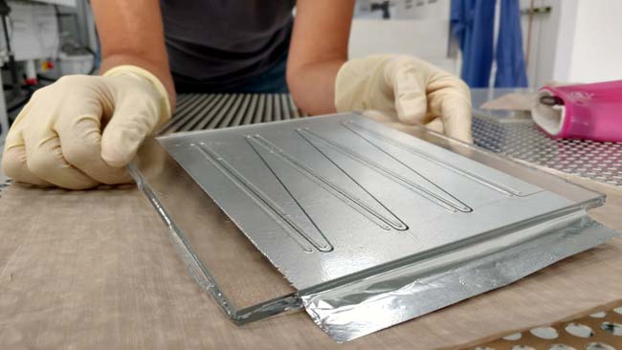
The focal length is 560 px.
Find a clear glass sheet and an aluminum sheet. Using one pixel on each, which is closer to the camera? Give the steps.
Clear glass sheet: pixel (241, 256), depth ≈ 30.9 cm
Aluminum sheet: pixel (351, 194), depth ≈ 35.8 cm
Compare the depths: 30.9 < 35.8
Answer: clear glass sheet
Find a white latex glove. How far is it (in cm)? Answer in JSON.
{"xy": [406, 93], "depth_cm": 53.6}
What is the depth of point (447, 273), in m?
0.288
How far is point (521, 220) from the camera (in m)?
0.318
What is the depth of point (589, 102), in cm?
58.2
